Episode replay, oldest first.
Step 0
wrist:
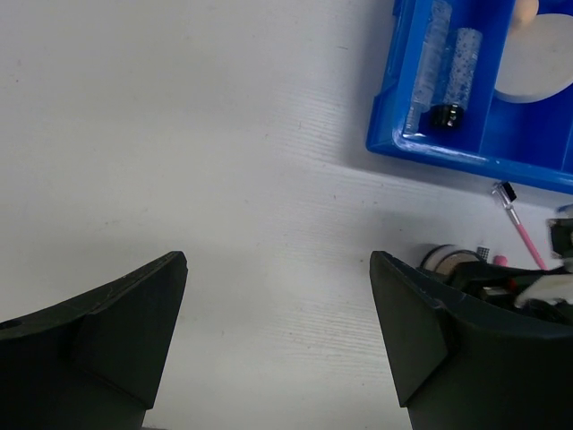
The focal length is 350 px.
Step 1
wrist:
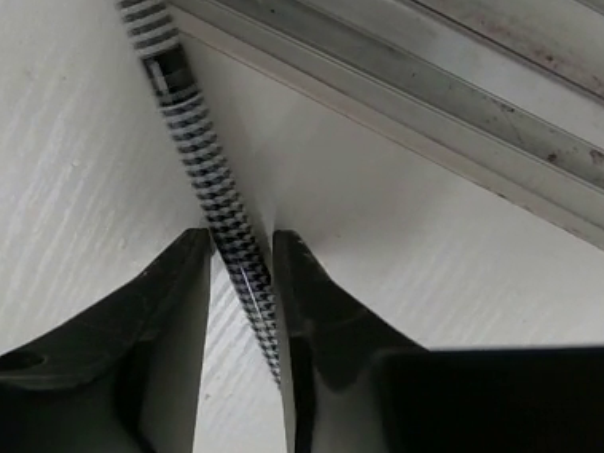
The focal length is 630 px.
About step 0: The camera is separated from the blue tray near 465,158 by 11.1 in.
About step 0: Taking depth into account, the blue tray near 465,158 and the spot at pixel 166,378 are 14.1 in apart.
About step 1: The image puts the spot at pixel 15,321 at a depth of 6.3 in.
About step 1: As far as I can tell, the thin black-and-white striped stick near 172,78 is 5.1 in from the camera.
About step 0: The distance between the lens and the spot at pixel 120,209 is 13.5 in.
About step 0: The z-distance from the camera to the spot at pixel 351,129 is 13.9 in.
